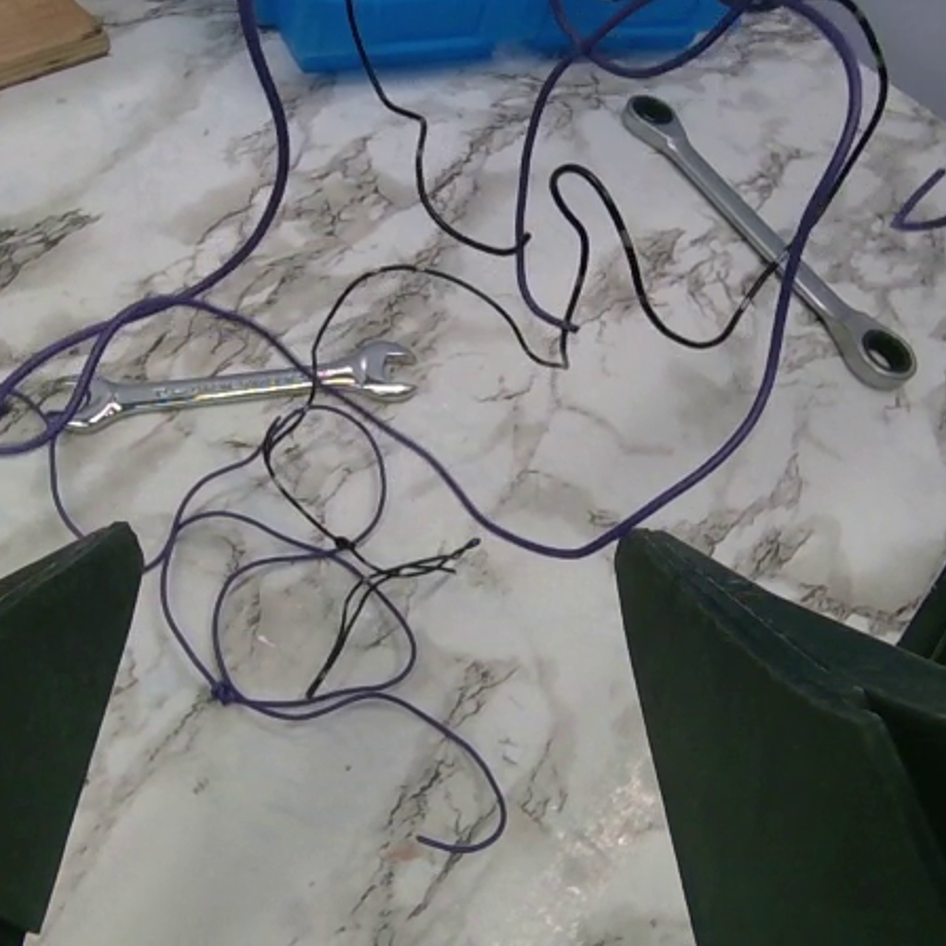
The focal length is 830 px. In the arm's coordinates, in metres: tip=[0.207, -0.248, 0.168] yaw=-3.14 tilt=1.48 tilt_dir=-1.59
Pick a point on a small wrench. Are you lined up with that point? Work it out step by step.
Small wrench: at (233, 389)
Spot straight below the gripper: (296, 763)
Offset right in the image ≈ -0.039 m
Offset up in the image ≈ 0.143 m
Image right, in the arm's axes = (cos(yaw), sin(yaw)) = (cos(-3.14), sin(-3.14)) = (-1.000, -0.002)
Image up, in the arm's axes = (-sin(yaw), cos(yaw)) = (0.002, -1.000)
Move = offset right × image right + offset up × image up = -0.039 × (-1.000, -0.002) + 0.143 × (0.002, -1.000) = (0.039, -0.143) m
Goal = tip + move = (0.207, -0.248) + (0.039, -0.143) = (0.246, -0.391) m
Length of the move = √(0.039² + (-0.143)²) = 0.148 m
Lined up (within 0.02 m)? 0.148 ≥ 0.02, so no
